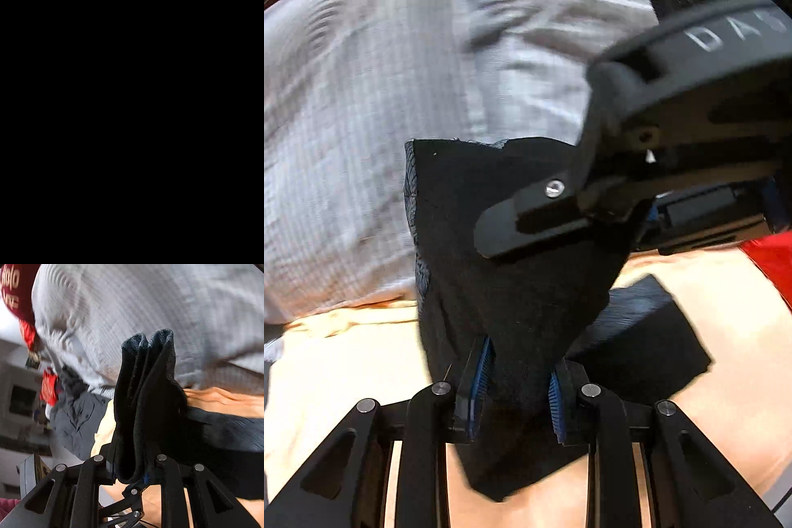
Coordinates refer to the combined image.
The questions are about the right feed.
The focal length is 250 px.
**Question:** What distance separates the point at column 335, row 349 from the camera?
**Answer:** 26.9 cm.

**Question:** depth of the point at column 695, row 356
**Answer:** 23.5 cm.

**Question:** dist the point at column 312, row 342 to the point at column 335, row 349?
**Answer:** 5.7 cm.

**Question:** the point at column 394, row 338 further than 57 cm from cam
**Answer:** No.

